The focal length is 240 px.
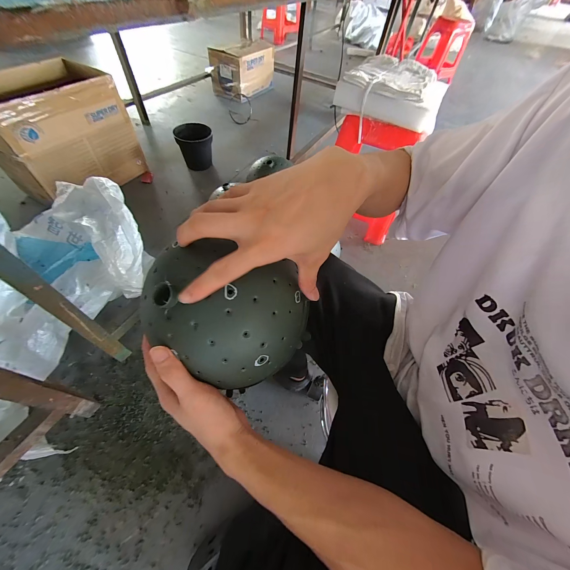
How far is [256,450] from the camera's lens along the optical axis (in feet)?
0.788

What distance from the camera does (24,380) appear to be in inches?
17.56

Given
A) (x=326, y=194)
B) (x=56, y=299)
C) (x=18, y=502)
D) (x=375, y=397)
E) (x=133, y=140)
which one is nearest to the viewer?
(x=326, y=194)

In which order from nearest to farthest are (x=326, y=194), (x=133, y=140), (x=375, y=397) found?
1. (x=326, y=194)
2. (x=375, y=397)
3. (x=133, y=140)

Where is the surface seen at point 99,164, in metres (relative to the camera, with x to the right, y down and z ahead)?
(-0.857, -0.557, 1.116)

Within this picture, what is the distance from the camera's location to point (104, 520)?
0.529 metres

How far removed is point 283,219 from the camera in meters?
0.194

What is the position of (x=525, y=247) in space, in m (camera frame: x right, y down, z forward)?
(0.234, -0.037, 0.234)

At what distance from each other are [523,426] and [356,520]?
7.58 inches

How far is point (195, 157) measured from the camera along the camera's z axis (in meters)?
1.276

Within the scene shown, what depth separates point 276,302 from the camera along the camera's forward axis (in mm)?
243

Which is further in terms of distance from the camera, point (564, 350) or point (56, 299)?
point (56, 299)

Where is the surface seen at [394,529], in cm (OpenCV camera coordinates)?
(9.4, 21.0, 20.7)

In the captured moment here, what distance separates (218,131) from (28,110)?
1104mm

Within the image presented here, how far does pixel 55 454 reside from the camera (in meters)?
0.576

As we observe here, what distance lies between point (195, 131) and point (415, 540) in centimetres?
157.8

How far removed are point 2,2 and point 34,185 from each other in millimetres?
997

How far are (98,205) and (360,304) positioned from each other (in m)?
0.744

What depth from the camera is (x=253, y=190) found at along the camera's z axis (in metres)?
0.214

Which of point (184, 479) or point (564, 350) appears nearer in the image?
point (564, 350)

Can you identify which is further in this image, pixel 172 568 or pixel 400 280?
pixel 400 280

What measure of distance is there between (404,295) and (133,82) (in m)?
2.068

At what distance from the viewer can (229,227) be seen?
0.687 ft
